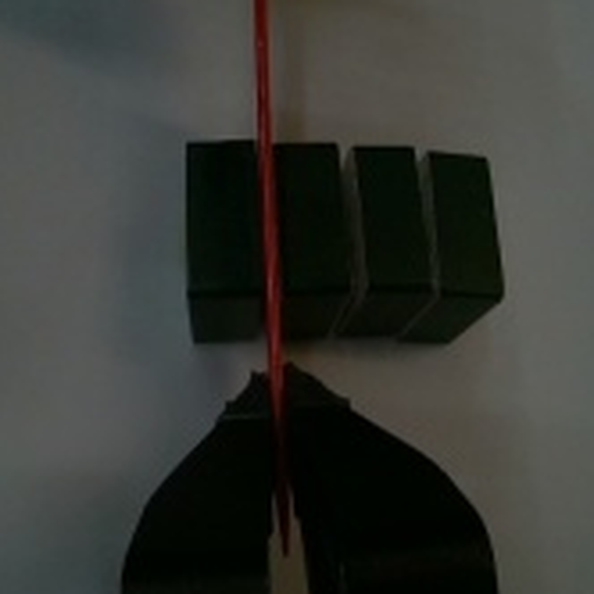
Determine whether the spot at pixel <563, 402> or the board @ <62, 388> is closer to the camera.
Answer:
board @ <62, 388>
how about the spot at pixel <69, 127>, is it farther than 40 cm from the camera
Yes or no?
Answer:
no
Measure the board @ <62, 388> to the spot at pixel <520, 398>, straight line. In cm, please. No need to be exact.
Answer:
14
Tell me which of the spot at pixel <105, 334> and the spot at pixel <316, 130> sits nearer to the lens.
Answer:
spot at pixel <105, 334>
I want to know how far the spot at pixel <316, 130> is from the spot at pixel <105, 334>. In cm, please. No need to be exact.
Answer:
9
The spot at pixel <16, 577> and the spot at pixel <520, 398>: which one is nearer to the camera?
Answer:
spot at pixel <16, 577>
